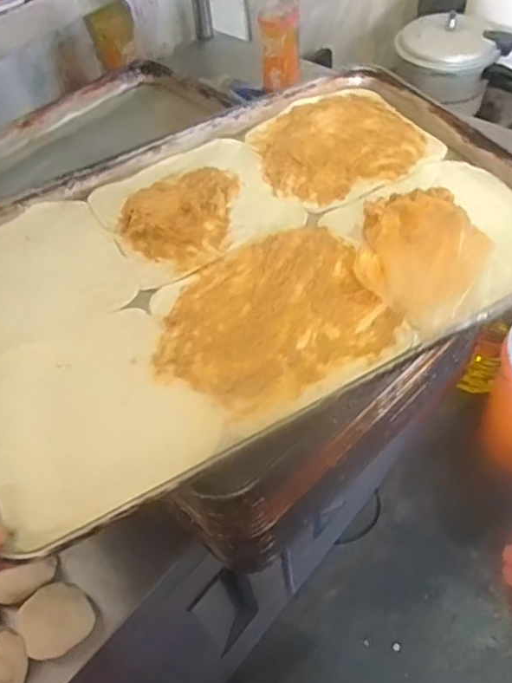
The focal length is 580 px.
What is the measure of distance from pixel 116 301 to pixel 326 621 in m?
1.022

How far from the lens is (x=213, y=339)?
1.712ft

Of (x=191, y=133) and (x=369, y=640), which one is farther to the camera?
(x=369, y=640)

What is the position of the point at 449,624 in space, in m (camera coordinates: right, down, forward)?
(0.441, 0.645, 1.250)

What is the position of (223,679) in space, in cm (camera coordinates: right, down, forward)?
(-6.1, 61.7, 100.0)

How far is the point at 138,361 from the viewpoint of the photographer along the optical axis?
513mm

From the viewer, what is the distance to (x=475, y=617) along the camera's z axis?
1269mm

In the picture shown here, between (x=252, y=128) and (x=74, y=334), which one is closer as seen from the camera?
(x=74, y=334)

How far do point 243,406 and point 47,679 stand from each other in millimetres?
337

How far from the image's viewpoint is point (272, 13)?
1.019m

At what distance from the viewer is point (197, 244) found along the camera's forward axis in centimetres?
59.5

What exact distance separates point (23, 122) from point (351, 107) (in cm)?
43.0

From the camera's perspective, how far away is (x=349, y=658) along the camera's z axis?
1.222 m

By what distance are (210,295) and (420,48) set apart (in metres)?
1.451

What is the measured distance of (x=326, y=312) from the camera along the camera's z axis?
0.529 meters

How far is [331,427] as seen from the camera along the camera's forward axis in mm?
479

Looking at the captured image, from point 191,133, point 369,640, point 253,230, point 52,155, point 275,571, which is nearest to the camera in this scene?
point 253,230

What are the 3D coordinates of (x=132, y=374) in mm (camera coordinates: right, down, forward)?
(-107, 30, 503)

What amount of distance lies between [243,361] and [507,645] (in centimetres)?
111.7

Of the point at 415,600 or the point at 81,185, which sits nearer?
the point at 81,185

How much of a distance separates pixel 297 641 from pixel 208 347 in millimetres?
1000

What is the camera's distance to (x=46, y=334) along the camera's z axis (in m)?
0.539

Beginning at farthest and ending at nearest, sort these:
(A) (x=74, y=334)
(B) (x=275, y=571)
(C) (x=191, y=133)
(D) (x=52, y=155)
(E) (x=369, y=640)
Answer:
1. (E) (x=369, y=640)
2. (B) (x=275, y=571)
3. (D) (x=52, y=155)
4. (C) (x=191, y=133)
5. (A) (x=74, y=334)
